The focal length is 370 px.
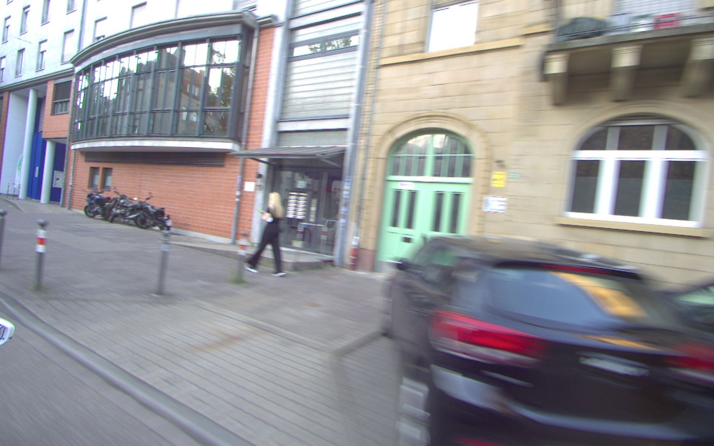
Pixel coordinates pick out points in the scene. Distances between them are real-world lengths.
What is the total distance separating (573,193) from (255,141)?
9354mm

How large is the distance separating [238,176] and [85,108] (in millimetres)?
10616

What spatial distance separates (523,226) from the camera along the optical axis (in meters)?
7.43

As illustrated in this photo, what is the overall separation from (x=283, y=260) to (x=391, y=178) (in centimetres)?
367

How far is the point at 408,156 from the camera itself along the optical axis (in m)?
11.5

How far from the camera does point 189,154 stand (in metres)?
14.0

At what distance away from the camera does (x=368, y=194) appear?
32.1ft

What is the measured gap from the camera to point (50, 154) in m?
21.6

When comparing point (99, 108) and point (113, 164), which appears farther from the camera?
point (113, 164)

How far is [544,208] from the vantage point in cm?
724

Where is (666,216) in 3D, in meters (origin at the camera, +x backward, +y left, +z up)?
(-6.48, -5.44, 0.28)

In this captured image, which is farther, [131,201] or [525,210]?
[131,201]

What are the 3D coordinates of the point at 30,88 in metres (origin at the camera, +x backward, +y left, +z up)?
(-23.14, 20.67, 8.79)

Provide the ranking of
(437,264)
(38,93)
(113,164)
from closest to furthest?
(437,264) → (113,164) → (38,93)

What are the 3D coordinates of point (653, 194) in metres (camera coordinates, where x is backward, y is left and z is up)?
(-6.58, -5.30, 0.67)

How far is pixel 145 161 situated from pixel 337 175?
997 centimetres

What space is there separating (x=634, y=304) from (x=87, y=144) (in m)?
20.5

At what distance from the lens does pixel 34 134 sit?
2362 centimetres

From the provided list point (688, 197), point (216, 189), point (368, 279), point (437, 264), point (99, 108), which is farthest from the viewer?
point (99, 108)

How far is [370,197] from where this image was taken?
9.73m

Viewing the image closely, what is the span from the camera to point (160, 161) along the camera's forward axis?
1509 centimetres

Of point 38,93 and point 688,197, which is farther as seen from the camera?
point 38,93

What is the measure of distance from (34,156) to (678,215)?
32.6 m
